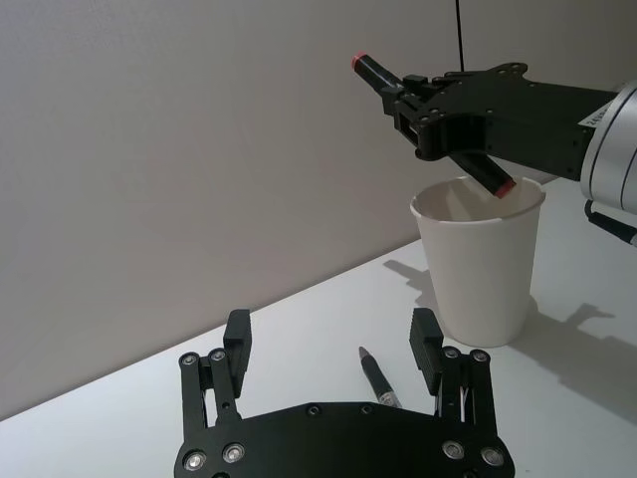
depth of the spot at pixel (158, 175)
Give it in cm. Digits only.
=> 34.5
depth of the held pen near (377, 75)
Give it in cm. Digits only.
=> 28.9
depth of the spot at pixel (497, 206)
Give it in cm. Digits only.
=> 30.2
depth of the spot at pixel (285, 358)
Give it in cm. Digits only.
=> 34.3
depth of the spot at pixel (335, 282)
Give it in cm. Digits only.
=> 43.6
